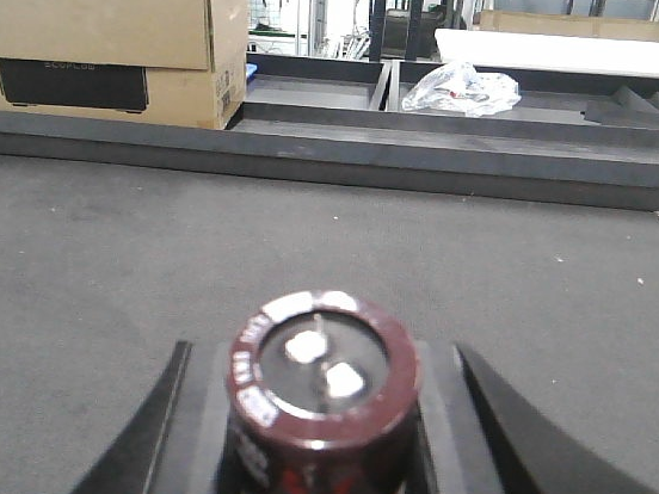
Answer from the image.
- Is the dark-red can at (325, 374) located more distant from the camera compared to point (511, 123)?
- no
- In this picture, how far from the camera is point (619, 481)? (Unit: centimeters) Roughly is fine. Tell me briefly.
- About 7cm.
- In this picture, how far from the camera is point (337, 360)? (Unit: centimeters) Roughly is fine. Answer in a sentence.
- Point (337, 360) sits about 9cm away.
